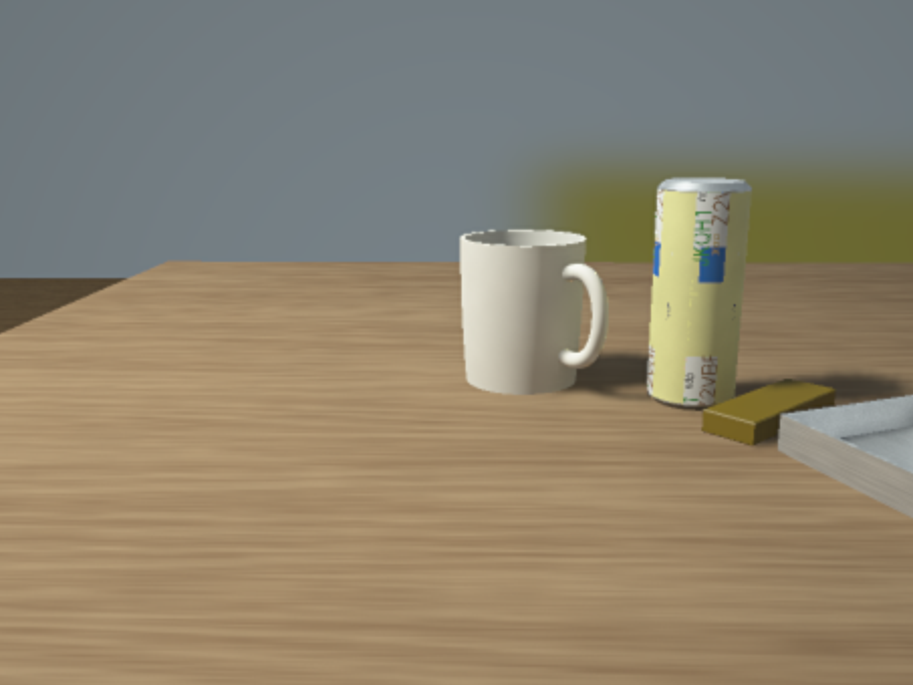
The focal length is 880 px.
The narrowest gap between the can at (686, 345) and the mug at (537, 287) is 2.7cm.
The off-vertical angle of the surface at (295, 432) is 90°.
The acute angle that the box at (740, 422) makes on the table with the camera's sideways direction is 41°.
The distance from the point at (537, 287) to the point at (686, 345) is 9.6cm.
